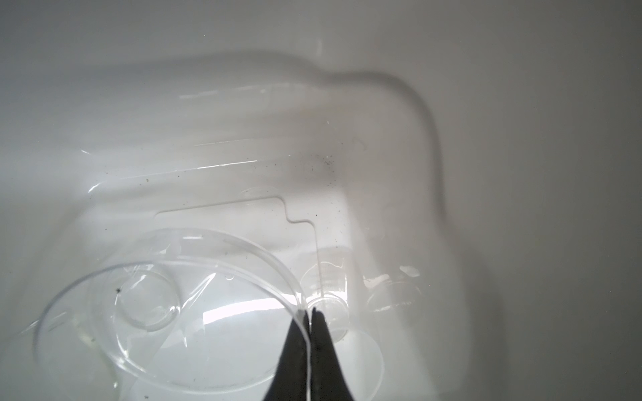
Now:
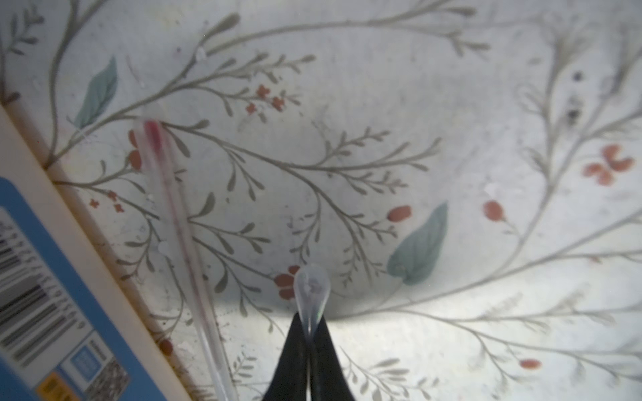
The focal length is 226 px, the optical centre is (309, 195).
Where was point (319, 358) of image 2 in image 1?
on the gripper
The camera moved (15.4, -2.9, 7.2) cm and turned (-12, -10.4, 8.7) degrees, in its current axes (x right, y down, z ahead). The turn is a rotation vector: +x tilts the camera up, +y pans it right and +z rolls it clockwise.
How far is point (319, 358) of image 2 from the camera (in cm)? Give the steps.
Match in image 1: it moves with the camera, so can't triangulate
Depth ≈ 6.7 cm
